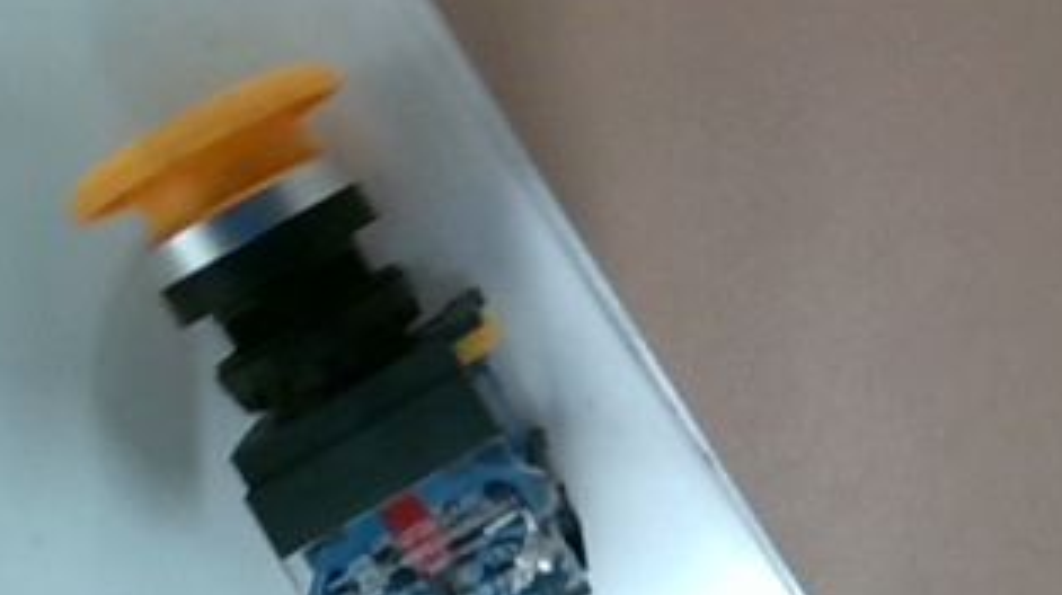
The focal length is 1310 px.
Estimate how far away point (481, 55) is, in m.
0.396
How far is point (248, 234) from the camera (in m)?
0.183
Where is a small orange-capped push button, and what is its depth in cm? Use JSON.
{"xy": [224, 150], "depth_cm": 18.7}
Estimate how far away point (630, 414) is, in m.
0.237
